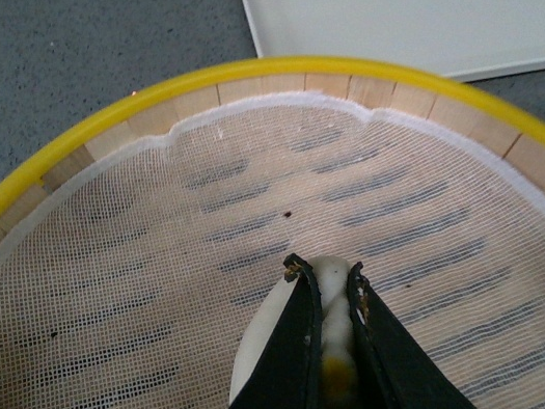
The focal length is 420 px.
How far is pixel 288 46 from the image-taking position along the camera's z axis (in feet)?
0.84

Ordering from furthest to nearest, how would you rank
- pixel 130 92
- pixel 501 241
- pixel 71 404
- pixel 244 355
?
pixel 130 92 → pixel 501 241 → pixel 71 404 → pixel 244 355

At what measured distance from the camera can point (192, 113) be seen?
0.528ft

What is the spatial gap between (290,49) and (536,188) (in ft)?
0.55

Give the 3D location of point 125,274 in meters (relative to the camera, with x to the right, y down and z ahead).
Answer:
(-0.052, 0.025, 0.149)

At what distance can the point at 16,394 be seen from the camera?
0.411 feet

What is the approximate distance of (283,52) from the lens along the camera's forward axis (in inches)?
10.00

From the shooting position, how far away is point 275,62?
15.5 cm

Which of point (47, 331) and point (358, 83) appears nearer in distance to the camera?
point (47, 331)

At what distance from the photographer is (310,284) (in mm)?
90

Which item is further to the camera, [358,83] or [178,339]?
[358,83]

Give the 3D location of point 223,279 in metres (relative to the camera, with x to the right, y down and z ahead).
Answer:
(-0.017, 0.027, 0.149)

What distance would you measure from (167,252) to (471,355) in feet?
0.36

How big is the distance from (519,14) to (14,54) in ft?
1.09

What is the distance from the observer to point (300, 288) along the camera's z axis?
8.9cm

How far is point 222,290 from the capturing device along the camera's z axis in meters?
0.15

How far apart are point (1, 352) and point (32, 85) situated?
17.9cm
